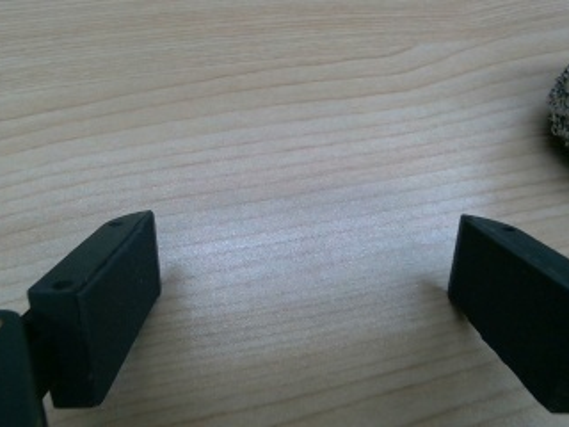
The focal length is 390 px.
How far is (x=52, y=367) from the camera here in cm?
6.2

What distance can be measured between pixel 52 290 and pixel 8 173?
3.29 inches

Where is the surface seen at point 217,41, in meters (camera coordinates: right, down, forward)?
(-0.026, -0.067, 0.150)

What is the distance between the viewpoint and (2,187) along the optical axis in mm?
116

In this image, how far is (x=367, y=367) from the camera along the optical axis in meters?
0.098

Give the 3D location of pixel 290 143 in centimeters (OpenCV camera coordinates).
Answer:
(0.2, -2.3, 12.9)

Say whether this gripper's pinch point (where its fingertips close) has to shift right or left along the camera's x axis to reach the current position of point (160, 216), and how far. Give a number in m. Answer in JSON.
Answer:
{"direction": "left", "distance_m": 0.042}

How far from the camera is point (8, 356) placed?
51 mm

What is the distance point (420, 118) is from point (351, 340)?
81mm

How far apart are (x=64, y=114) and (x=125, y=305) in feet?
0.296

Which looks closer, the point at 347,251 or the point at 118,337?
the point at 118,337

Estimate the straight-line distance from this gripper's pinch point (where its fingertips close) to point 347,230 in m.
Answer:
0.014

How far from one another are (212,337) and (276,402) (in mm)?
23

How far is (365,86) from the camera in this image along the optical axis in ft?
0.467

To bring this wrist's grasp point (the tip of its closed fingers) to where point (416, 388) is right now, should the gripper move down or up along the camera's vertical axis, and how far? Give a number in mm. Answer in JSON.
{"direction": "down", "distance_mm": 36}

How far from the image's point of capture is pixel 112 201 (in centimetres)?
11.6

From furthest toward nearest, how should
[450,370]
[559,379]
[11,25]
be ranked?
[11,25] → [450,370] → [559,379]

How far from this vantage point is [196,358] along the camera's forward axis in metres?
0.097

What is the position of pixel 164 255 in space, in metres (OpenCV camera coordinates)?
(-0.034, 0.012, 0.109)

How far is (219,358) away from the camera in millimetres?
97

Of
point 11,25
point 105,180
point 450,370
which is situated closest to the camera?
point 450,370

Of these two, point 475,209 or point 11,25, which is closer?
point 475,209

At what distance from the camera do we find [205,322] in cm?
10.1

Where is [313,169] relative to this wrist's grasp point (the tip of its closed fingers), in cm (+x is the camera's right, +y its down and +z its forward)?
(0.4, -2.2, 1.1)

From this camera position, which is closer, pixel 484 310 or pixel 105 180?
pixel 484 310

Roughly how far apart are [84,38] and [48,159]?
0.058 m

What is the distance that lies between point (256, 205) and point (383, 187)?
1.58 inches
